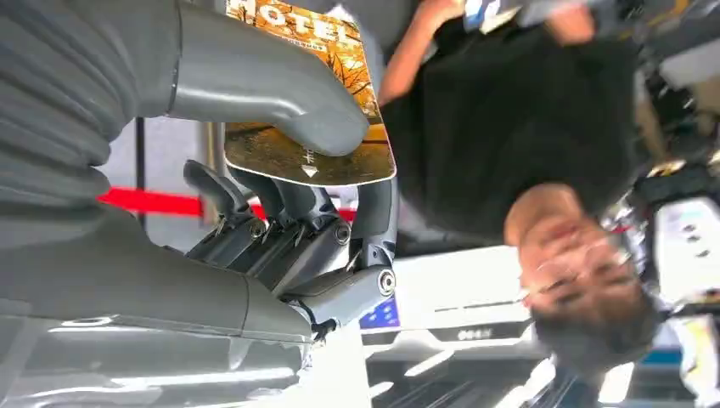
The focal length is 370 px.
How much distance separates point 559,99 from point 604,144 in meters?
0.12

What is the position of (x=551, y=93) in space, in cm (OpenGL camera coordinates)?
(36.4, 21.6, -69.6)

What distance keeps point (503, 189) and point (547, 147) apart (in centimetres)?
11.0

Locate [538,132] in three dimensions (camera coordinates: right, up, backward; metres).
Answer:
(0.336, 0.141, -0.690)

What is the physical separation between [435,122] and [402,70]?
0.442ft

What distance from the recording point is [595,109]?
2.257 feet

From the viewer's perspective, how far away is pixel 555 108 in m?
0.69

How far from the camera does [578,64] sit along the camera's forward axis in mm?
705

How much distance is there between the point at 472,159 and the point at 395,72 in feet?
0.84

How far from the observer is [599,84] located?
69.6 cm

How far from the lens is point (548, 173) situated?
0.68 m

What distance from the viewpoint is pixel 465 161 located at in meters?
0.74

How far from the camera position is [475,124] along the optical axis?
28.93 inches

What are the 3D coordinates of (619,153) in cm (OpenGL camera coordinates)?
(48.2, 9.9, -67.7)

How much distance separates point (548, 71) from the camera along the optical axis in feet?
2.31

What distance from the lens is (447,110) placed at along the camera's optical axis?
2.502ft

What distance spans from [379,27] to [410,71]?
0.12m
